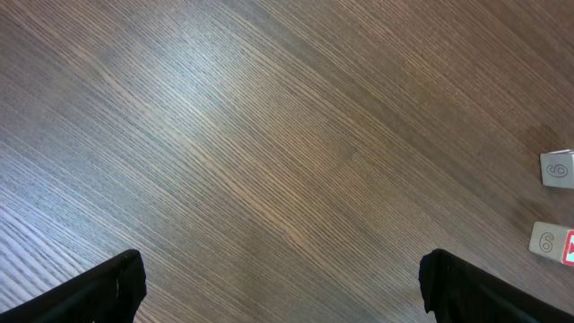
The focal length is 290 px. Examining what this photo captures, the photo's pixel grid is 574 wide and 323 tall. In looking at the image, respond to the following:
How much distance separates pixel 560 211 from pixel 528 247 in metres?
0.047

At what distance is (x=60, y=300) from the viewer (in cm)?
6.2

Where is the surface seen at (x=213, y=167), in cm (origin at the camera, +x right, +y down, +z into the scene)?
(-6.2, 0.4, 24.2)

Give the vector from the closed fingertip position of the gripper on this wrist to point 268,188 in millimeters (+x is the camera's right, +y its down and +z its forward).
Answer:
(-16, -11, 152)

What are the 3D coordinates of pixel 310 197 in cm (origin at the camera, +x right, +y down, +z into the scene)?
(1.9, 3.0, 25.1)

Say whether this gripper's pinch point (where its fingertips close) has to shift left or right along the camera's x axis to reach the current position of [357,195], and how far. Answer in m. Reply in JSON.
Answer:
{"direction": "right", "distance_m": 0.061}

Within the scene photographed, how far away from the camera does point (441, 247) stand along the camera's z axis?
0.866ft

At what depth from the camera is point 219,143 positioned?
242mm

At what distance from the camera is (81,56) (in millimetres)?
230

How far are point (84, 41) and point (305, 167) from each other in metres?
0.204

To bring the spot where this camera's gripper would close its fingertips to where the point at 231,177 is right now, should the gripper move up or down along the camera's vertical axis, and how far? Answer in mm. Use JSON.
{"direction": "up", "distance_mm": 21}

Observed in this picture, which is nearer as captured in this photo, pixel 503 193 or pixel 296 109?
pixel 296 109

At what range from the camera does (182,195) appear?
240 mm

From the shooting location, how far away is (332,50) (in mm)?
249

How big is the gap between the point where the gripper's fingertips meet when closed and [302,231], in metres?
0.158

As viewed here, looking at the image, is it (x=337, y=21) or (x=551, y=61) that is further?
(x=551, y=61)

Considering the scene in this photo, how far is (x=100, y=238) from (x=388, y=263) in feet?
0.807

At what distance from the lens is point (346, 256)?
0.838ft

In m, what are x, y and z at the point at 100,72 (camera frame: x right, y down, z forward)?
(-0.151, -0.072, 0.231)

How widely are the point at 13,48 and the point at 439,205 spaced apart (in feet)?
1.228

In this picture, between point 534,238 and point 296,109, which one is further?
point 534,238

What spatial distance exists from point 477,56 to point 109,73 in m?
0.318

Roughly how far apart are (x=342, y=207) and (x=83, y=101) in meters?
0.229

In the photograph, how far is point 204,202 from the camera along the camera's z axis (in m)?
0.242

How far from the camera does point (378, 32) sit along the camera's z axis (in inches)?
9.96
